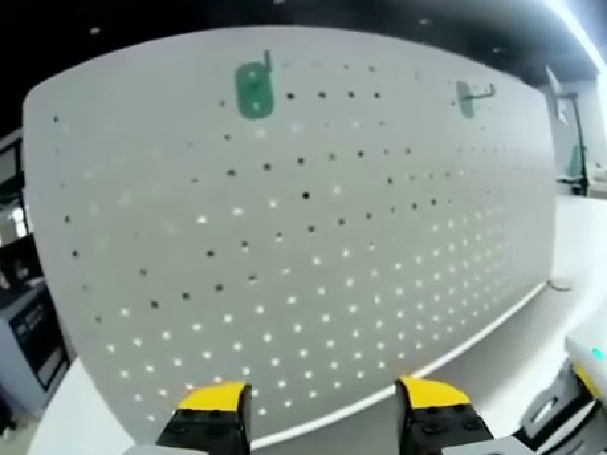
A string stretched from the spot at (269,395) to the spot at (365,361) would measure 99 millimeters.
The range from the camera to the spot at (374,85) is 219 millimeters.
Along the camera's viewing axis, the spot at (365,361) is 250 millimeters out.
The camera's distance to the spot at (367,299) comes out to 241 millimeters.
The spot at (133,193) appears at a camera distance of 168 millimeters.
